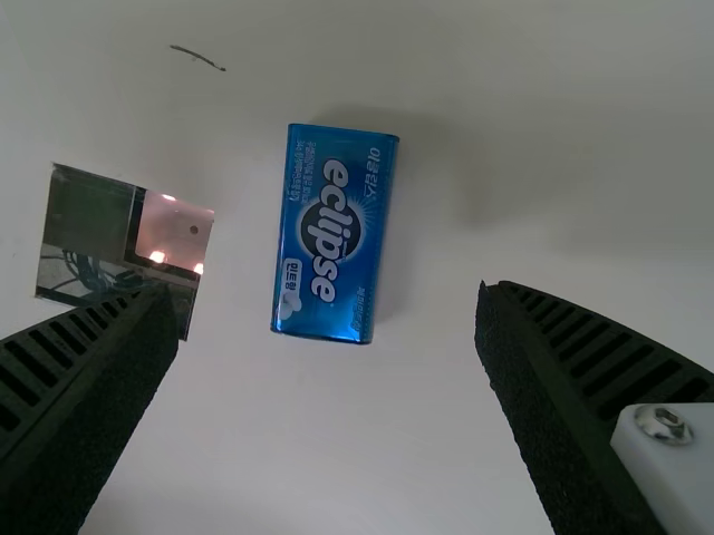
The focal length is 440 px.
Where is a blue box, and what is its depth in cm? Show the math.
Location: (338, 167)
Opposite edges: (319, 338), (344, 129)
Apparent span = √((344 - 319)² + (338 - 129)²) = 210 px
Real span ≈ 7.5 cm
Depth = focal length · real span / apparent span = 440 · 7.5 / 210 = 15.7 cm
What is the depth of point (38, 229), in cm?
19.0
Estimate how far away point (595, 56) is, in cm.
16.0
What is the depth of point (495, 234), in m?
0.175
